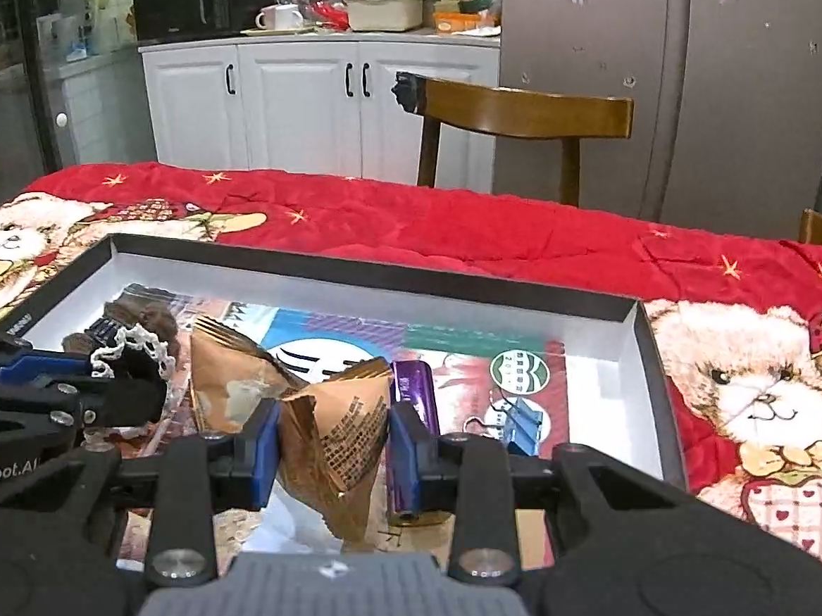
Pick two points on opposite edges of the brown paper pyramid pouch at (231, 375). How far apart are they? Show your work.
True size ≈ 4.2 cm
Edge pixels: (196, 422), (256, 344)
Size in the image = √((256 - 196)² + (422 - 344)²) = 98 px
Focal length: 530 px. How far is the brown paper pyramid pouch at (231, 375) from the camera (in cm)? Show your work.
Distance from the camera = focal length × true size / size in the image = 530 × 4.2 / 98 = 22.7 cm
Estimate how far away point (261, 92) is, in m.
1.736
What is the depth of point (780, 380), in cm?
21.9
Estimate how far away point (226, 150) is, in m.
1.913
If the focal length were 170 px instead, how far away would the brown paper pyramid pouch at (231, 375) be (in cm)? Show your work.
Distance from the camera = focal length × true size / size in the image = 170 × 4.2 / 98 = 7.3 cm
